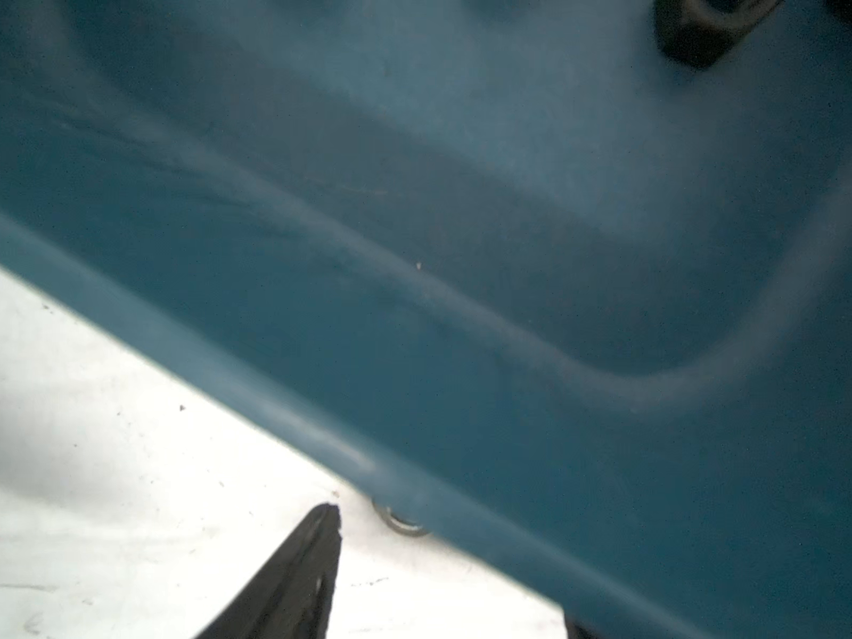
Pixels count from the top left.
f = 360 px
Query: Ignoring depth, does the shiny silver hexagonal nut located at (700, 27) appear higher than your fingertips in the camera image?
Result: Yes.
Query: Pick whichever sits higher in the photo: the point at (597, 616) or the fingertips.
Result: In the photo, the fingertips appear higher than the point at (597, 616).
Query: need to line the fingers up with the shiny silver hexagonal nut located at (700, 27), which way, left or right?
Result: The answer is right.
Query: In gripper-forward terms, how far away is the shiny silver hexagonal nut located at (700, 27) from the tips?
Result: Still 35mm.
